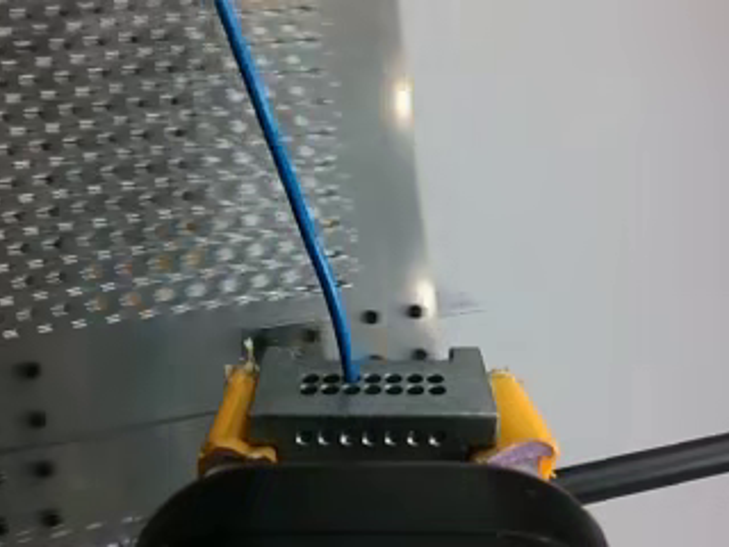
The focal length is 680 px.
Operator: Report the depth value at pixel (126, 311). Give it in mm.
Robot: Around 426 mm.
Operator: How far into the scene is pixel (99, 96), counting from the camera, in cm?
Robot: About 42.6 cm.
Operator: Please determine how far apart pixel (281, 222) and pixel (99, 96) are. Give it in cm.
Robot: Looks like 13.4 cm.
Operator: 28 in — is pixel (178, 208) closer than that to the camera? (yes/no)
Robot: yes
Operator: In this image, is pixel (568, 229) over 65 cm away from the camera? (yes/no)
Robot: no
